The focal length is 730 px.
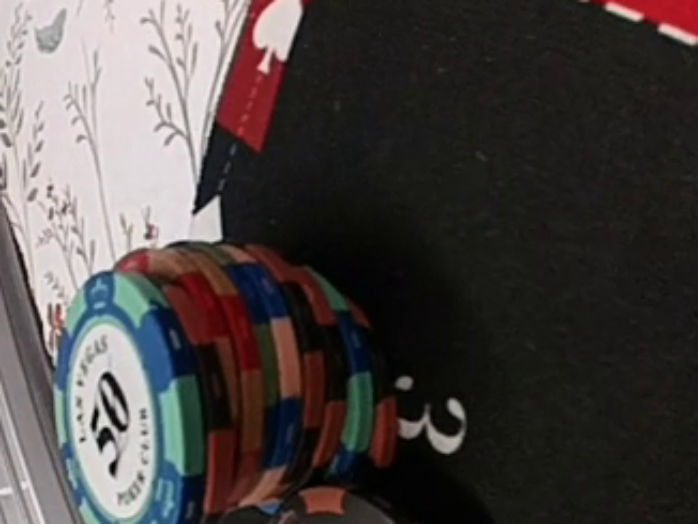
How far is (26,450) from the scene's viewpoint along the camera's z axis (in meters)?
0.223

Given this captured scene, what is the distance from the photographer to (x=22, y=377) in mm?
239

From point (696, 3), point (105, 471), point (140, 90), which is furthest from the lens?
point (140, 90)

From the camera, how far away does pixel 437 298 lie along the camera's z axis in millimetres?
97

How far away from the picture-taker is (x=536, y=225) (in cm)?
8.6

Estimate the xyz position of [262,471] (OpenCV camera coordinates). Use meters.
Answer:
(-0.012, 0.027, 0.092)

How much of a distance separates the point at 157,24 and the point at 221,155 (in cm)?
4.9

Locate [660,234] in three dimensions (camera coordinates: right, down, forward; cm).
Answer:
(3.4, -0.4, 7.5)

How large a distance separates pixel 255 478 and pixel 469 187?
4.7 centimetres

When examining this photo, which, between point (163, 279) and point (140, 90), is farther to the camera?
point (140, 90)

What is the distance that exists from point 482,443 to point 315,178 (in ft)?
0.161

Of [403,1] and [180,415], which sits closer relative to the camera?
[180,415]

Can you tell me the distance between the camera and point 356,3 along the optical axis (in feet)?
0.361

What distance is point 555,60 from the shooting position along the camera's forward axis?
0.085m

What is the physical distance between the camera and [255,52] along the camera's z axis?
0.128 meters

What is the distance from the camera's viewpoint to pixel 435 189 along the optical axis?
0.098 meters

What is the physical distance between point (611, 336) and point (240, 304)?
0.046 meters

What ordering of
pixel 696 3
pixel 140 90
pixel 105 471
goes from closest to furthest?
1. pixel 696 3
2. pixel 105 471
3. pixel 140 90

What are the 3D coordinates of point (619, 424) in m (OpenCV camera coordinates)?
(0.031, 0.018, 0.077)

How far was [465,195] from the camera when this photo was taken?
0.309 ft

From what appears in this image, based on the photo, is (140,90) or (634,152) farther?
(140,90)

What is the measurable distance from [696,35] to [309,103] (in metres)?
0.062

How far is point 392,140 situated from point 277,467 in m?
0.048
